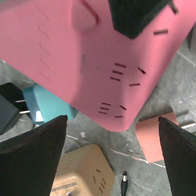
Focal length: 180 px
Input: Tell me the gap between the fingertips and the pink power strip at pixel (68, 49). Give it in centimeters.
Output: Around 6.9 cm to the pink power strip at pixel (68, 49).
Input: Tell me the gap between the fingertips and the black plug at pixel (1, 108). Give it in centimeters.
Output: Around 12.6 cm to the black plug at pixel (1, 108).
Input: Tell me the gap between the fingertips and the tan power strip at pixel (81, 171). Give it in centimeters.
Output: Around 6.2 cm to the tan power strip at pixel (81, 171).
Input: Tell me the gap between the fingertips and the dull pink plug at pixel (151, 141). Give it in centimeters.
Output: Around 4.9 cm to the dull pink plug at pixel (151, 141).
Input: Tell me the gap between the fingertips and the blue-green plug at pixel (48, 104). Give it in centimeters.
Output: Around 6.9 cm to the blue-green plug at pixel (48, 104).
